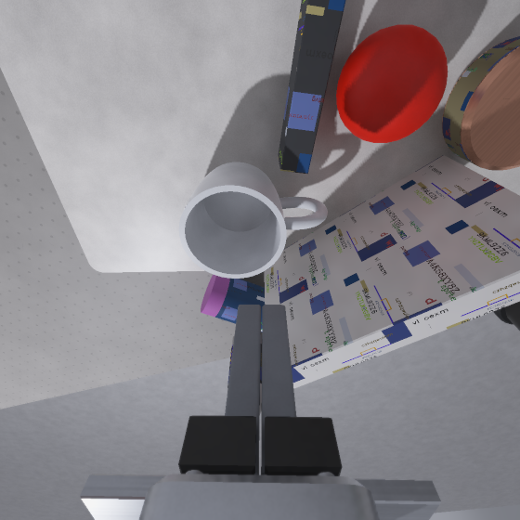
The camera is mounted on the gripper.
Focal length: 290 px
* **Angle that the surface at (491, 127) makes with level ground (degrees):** 0
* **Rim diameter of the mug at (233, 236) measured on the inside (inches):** 2.8
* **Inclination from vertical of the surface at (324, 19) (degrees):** 90
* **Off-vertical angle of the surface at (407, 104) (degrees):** 81
